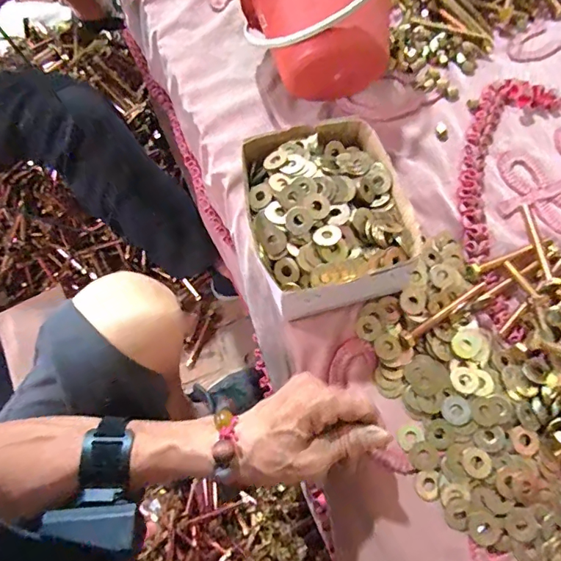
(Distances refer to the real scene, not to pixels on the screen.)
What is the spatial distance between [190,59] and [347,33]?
0.748 ft

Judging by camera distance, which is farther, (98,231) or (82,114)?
(98,231)

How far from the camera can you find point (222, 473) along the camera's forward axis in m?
0.338

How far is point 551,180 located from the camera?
51.2 centimetres

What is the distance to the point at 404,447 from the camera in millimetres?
409

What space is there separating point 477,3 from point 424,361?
50.8 centimetres

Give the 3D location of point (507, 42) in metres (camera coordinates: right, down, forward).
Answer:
(0.299, -0.314, 0.605)

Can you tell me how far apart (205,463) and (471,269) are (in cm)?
30.7

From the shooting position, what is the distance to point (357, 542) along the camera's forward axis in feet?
1.298

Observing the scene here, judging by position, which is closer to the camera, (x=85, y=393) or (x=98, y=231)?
(x=85, y=393)

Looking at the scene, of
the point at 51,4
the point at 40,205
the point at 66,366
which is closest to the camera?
the point at 66,366

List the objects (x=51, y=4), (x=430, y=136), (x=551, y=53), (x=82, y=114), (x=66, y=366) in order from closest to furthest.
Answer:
(x=66, y=366) → (x=430, y=136) → (x=551, y=53) → (x=82, y=114) → (x=51, y=4)

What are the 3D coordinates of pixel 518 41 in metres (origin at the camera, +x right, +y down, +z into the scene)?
(0.314, -0.316, 0.606)

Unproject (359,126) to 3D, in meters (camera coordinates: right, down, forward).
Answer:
(0.080, -0.156, 0.467)

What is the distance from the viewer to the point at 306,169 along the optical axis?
431 millimetres

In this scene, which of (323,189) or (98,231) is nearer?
(323,189)

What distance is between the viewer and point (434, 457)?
0.403 m

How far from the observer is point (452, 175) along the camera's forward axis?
0.523m

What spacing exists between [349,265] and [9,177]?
0.770 metres

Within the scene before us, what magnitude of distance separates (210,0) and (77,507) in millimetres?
620

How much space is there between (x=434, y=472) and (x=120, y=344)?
0.961 ft

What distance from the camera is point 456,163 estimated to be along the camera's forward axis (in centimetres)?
52.4

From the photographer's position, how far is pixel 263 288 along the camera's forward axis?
0.496 m
